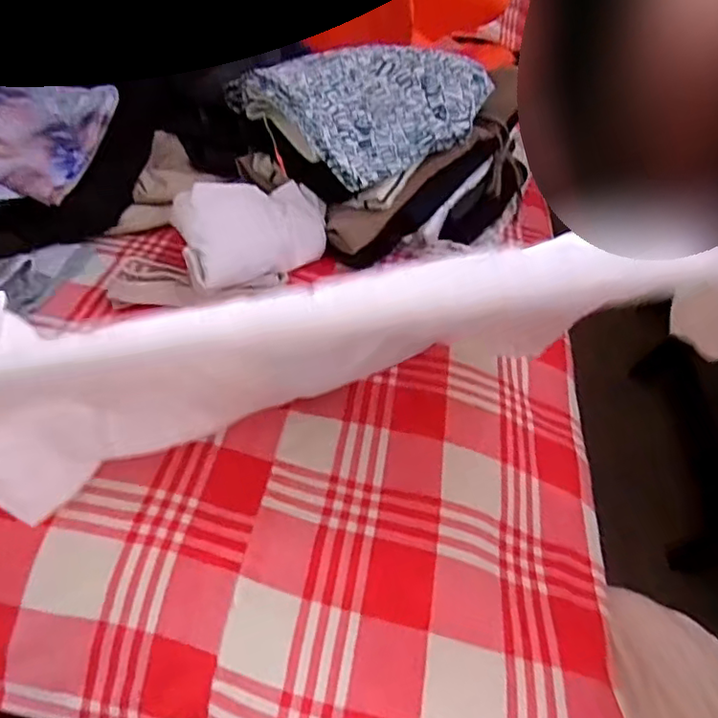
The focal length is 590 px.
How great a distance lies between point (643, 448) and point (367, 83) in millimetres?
737

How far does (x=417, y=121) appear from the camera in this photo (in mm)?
649

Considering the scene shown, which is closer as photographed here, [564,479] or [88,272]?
[564,479]

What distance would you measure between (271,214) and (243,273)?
80 mm

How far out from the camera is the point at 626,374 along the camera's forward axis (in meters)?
1.00

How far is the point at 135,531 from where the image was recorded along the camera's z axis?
0.42m

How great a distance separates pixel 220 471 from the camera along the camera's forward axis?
0.46 meters

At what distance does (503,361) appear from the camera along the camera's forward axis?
0.59 m

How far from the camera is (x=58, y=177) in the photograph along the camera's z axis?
1.997ft

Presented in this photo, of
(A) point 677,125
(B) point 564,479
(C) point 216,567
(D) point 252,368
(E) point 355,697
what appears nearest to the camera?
(E) point 355,697

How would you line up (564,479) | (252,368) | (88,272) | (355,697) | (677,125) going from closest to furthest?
(355,697) → (252,368) → (564,479) → (88,272) → (677,125)

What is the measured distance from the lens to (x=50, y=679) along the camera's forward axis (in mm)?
397

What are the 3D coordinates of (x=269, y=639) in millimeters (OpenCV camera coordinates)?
(-59, 185, 388)

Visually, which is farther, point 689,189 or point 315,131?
point 689,189

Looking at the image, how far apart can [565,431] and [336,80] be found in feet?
1.51

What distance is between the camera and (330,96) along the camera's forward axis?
0.65 m

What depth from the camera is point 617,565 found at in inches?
38.60

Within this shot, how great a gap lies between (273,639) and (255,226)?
391 millimetres

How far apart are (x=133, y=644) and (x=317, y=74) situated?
590 millimetres

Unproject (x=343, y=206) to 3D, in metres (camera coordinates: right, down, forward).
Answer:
(-0.018, -0.171, 0.661)

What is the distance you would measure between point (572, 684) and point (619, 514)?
2.224ft

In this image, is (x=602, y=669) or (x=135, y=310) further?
(x=135, y=310)

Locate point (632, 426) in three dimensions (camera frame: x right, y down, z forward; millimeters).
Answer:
(468, 116, 1007)
